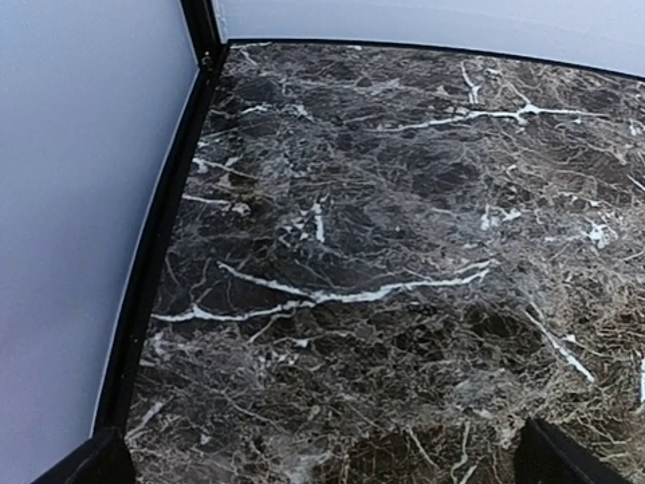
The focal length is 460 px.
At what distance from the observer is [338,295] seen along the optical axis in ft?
1.210

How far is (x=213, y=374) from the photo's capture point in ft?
1.116

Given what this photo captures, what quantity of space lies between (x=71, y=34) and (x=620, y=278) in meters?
0.506

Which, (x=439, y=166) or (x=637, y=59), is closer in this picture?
(x=439, y=166)

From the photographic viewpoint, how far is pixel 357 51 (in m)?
0.509

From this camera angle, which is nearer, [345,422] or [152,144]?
[345,422]

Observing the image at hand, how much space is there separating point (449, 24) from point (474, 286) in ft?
1.087

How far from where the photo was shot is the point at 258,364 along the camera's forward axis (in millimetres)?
344

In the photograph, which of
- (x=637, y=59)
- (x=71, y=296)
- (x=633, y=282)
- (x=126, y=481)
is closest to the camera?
(x=126, y=481)

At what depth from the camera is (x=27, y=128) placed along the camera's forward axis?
9.95 inches

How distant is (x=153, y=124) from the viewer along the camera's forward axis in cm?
44.9

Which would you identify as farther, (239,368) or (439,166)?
(439,166)

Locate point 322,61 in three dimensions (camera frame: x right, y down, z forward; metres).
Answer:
(0.000, -0.208, 0.503)

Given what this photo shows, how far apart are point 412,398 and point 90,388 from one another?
261mm

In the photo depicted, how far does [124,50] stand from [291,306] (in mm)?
274

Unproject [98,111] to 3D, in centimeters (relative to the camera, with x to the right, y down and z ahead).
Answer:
(-18.6, -10.6, 34.0)

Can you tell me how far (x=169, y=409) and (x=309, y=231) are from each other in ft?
0.619

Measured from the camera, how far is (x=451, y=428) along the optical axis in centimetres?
31.4

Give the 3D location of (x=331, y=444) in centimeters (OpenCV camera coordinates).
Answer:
(0.7, 14.7, 31.3)

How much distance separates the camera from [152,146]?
1.467ft

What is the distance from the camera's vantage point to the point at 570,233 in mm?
386

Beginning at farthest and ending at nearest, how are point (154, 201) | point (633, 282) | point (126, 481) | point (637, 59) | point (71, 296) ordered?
point (637, 59)
point (154, 201)
point (633, 282)
point (71, 296)
point (126, 481)

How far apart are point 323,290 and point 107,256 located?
19.0cm
